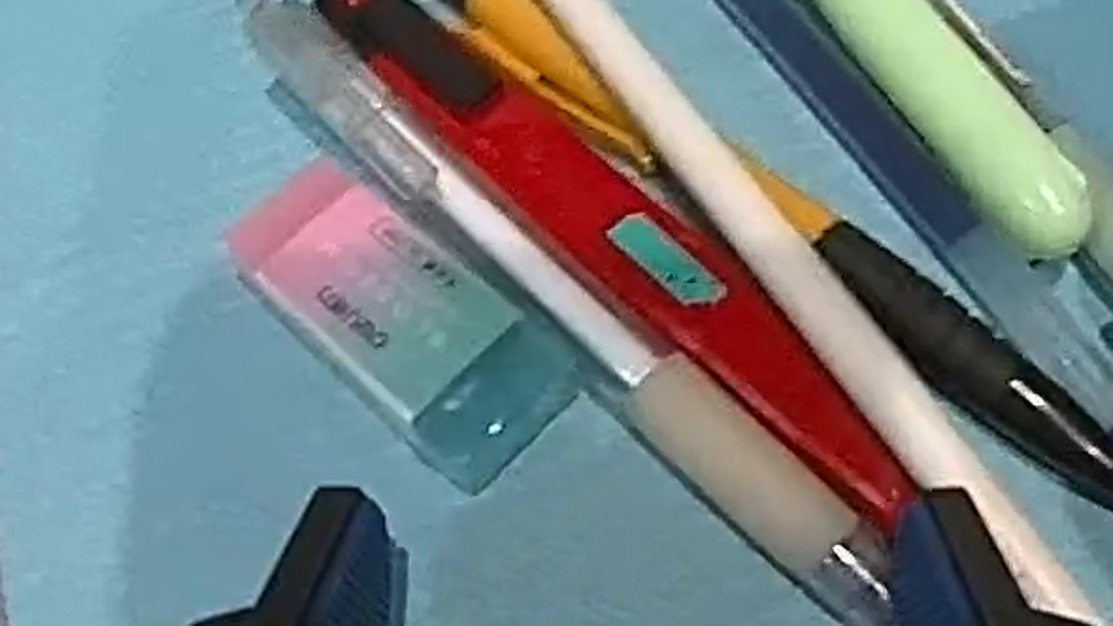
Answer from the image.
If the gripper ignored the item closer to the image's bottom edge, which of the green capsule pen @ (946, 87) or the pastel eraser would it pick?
the green capsule pen
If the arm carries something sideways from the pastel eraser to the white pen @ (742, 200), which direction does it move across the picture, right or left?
right
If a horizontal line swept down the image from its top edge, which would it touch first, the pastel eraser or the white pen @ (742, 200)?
the white pen
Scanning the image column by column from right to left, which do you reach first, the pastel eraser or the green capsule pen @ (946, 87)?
the green capsule pen
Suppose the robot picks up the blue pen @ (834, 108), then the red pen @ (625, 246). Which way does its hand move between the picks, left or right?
left
